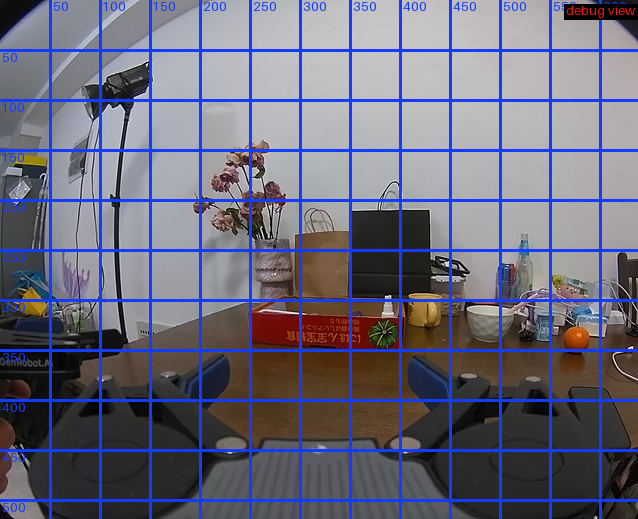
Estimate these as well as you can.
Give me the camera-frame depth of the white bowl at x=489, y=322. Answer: 22.2 inches
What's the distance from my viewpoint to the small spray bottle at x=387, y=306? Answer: 25.3 inches
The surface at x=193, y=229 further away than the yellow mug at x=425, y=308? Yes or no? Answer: Yes
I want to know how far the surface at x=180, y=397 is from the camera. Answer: 2.9 inches
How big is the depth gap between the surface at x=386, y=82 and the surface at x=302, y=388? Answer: 18.7 inches
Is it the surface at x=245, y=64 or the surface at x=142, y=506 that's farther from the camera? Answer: The surface at x=245, y=64
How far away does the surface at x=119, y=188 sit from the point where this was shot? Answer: 36.6 inches
